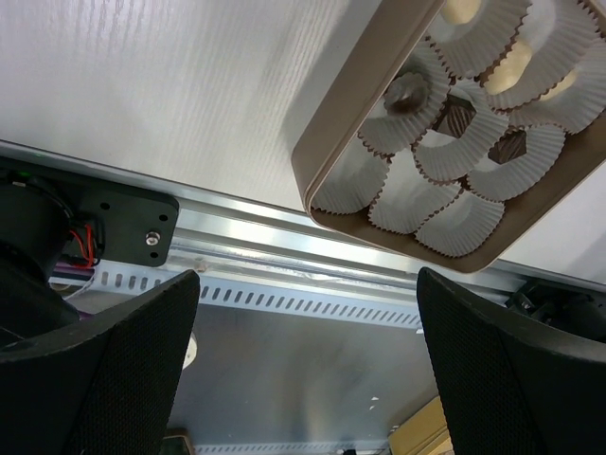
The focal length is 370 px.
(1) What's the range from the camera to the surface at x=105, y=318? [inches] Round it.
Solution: roughly 4 inches
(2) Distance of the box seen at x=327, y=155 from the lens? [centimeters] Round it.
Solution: roughly 22 centimeters
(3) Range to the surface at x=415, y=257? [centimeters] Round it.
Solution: roughly 29 centimeters
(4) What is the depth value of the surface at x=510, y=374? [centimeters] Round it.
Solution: roughly 8 centimeters
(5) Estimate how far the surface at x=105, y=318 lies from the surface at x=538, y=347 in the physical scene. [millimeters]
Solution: roughly 100 millimeters
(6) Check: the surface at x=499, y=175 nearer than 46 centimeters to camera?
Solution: yes
